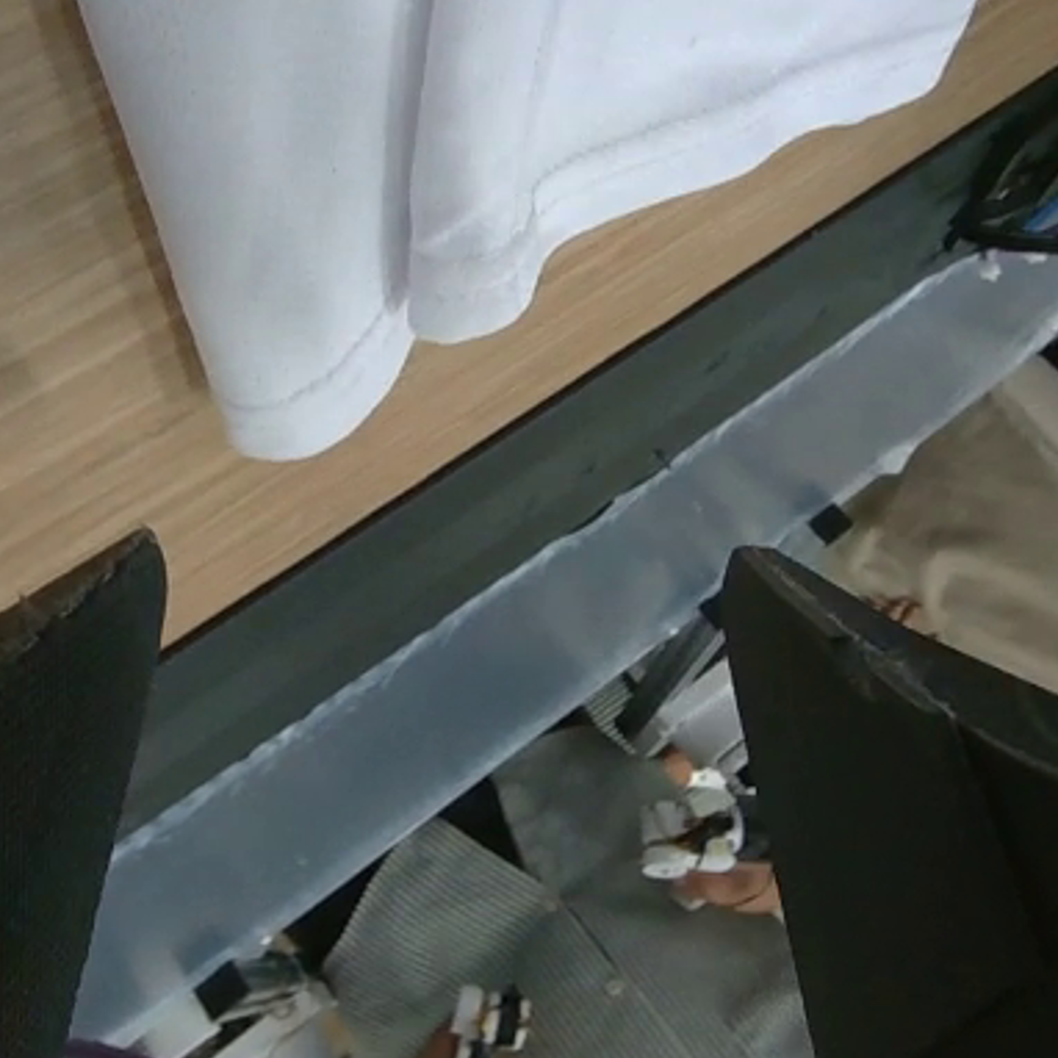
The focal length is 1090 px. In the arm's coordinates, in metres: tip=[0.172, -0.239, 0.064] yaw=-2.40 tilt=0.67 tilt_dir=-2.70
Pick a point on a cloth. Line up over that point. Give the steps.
Cloth: pixel (436, 6)
Where the gripper would land: (287, 347)
Offset right in the image: about 0.034 m
Offset up in the image: about 0.043 m
Image right, in the arm's axes = (cos(yaw), sin(yaw)) = (cos(-2.40), sin(-2.40)) = (-0.737, -0.675)
Image up, in the arm's axes = (-sin(yaw), cos(yaw)) = (0.675, -0.737)
Move = offset right * image right + offset up * image up = 0.034 * (-0.737, -0.675) + 0.043 * (0.675, -0.737) = (0.004, -0.055) m
New position = tip + move = (0.172, -0.239) + (0.004, -0.055) = (0.176, -0.294) m
Length of the move = sqrt(0.004^2 + (-0.055)^2) = 0.055 m
Lined up to begin with (within 0.02 m)? 0.055 >= 0.02, so no
